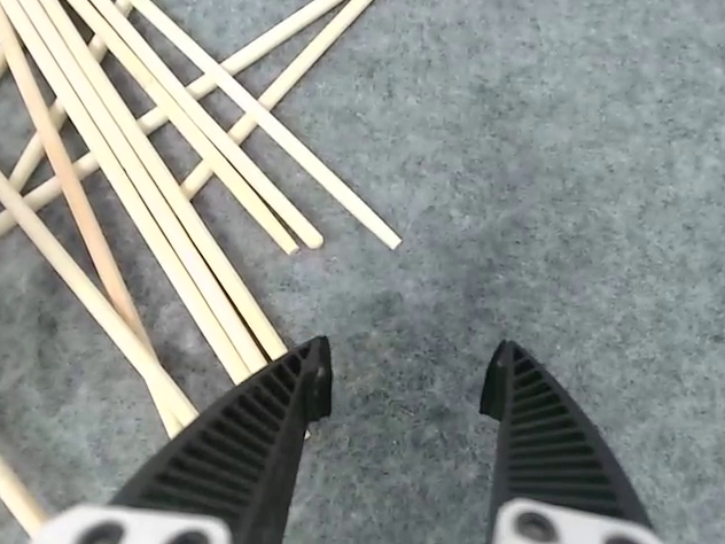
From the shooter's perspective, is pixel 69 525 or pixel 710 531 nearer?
pixel 69 525

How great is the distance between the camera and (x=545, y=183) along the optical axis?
181 mm

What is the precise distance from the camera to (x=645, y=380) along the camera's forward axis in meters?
0.163

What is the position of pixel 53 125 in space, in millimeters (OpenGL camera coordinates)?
(-102, 48, -172)

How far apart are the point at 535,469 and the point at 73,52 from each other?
190 mm

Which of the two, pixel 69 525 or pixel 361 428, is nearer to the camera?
pixel 69 525

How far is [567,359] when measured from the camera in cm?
16.4

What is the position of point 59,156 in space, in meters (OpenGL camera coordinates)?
(-0.098, 0.037, -0.169)

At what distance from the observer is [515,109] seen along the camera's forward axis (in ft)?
0.620

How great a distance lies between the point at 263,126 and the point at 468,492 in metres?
0.135

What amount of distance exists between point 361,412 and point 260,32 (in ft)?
0.463

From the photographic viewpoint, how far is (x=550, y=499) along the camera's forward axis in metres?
0.083

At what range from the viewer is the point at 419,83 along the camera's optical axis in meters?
0.190

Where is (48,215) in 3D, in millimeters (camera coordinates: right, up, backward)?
(-101, 18, -169)

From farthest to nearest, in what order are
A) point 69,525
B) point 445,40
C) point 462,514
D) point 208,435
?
1. point 445,40
2. point 462,514
3. point 208,435
4. point 69,525

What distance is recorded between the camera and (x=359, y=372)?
16.0 cm

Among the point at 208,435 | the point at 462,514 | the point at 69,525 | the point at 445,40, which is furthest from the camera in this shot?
the point at 445,40

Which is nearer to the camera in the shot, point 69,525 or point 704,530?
point 69,525

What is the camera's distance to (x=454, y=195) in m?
0.178

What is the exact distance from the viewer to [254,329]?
15.8 centimetres

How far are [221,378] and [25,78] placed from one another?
0.121 metres

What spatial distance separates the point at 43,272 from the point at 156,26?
95mm

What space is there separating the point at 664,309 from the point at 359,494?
0.115 meters
